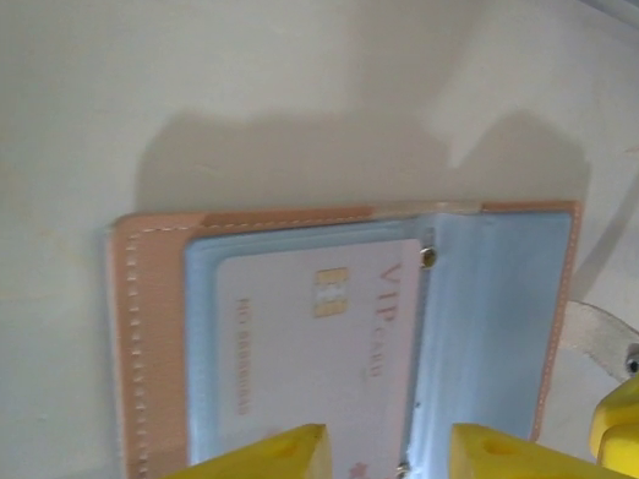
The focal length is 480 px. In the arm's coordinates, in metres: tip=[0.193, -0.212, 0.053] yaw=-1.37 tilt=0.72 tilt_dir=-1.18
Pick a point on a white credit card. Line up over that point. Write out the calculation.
White credit card: pixel (309, 343)
Where the gripper would land: (306, 385)
Gap right in the picture ≈ 0.001 m
Gap up in the picture ≈ 0.010 m
Picture right, in the arm's axes = (cos(yaw), sin(yaw)) = (cos(-1.37), sin(-1.37)) = (0.199, -0.980)
Picture up, in the arm's axes = (-sin(yaw), cos(yaw)) = (0.980, 0.199)
Move = gap right × picture right + gap up × picture up = 0.001 × (0.199, -0.980) + 0.010 × (0.980, 0.199) = (0.010, 0.001) m
Goal = tip + move = (0.193, -0.212) + (0.010, 0.001) = (0.203, -0.211) m
Length of the move = √(0.010² + 0.001²) = 0.010 m
Lined up before moving (within 0.02 m)? 0.010 < 0.02, so yes
